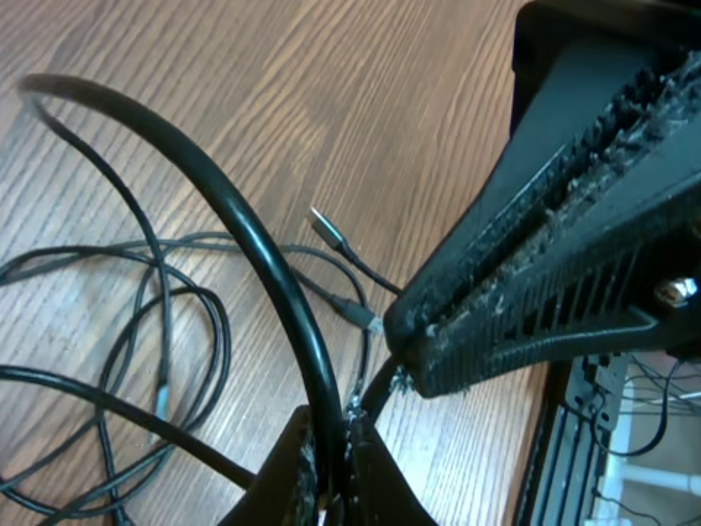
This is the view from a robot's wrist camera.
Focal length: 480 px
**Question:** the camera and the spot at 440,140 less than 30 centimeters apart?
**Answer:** no

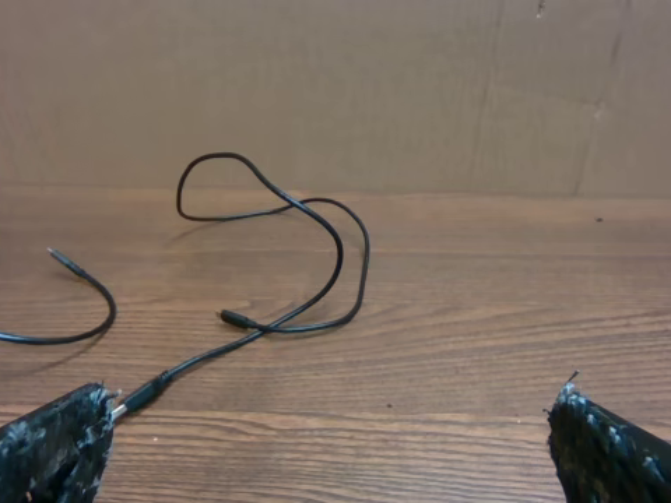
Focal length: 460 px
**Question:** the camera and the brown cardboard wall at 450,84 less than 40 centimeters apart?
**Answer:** no

